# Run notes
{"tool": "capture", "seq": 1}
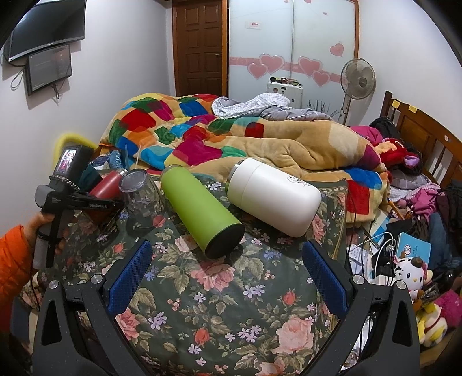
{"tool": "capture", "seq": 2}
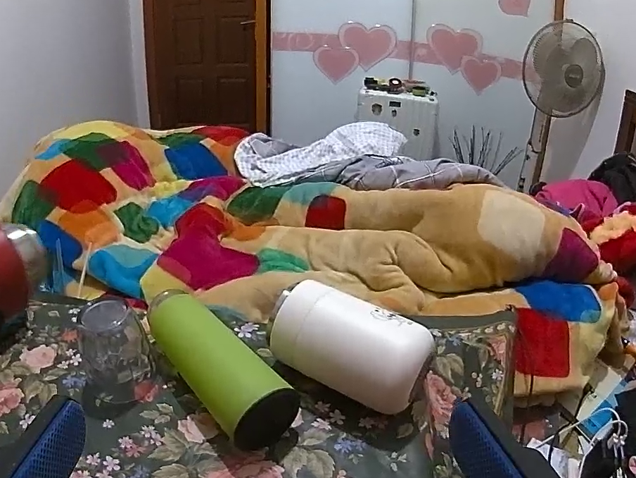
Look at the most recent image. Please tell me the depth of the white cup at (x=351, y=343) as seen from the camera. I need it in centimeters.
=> Approximately 34.9cm
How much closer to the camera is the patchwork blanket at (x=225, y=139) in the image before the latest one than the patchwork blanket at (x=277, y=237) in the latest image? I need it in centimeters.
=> 12.3cm
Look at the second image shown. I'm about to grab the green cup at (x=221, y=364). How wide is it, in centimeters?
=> Approximately 6.2cm
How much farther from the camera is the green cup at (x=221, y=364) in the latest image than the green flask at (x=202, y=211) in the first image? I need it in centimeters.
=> 11.5cm
